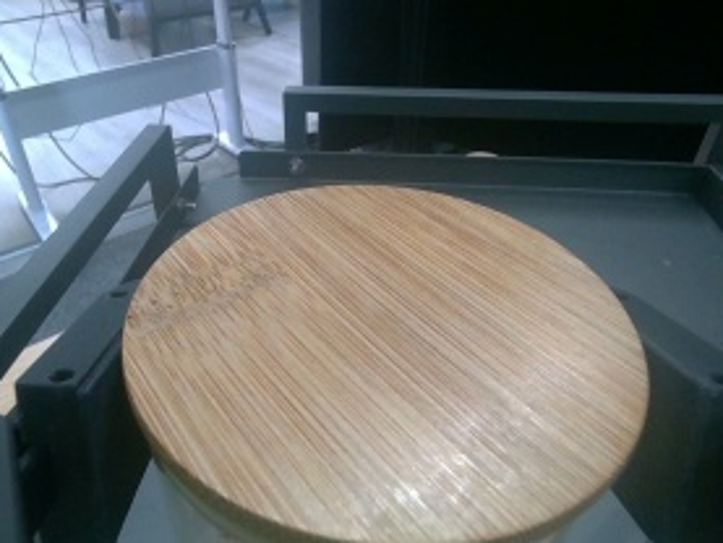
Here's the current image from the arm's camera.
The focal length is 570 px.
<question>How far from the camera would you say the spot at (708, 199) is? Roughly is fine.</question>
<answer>roughly 29 cm</answer>
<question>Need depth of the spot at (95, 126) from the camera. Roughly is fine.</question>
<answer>roughly 212 cm</answer>
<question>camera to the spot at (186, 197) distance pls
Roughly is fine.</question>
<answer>roughly 27 cm</answer>
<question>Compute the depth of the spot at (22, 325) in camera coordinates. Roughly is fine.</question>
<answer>roughly 15 cm</answer>
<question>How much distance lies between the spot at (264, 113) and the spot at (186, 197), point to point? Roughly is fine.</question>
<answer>roughly 216 cm</answer>
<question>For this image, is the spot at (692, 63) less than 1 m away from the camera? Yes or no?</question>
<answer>yes</answer>
